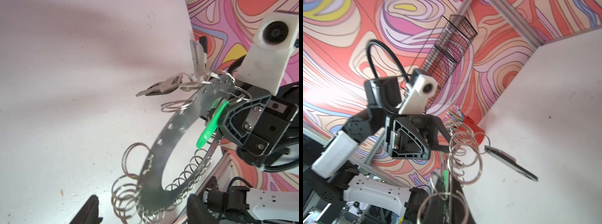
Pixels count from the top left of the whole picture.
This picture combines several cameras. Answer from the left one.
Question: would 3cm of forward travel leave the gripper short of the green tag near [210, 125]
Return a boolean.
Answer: True

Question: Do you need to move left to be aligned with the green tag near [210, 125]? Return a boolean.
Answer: False

